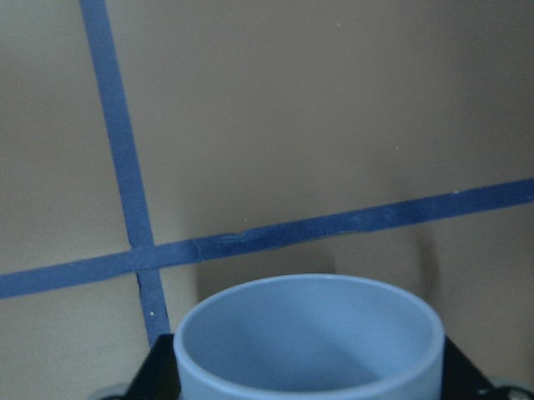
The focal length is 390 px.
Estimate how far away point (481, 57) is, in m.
0.154
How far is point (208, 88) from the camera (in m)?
0.155
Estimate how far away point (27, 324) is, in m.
0.161
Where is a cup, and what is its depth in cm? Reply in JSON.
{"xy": [304, 337], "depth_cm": 14.5}
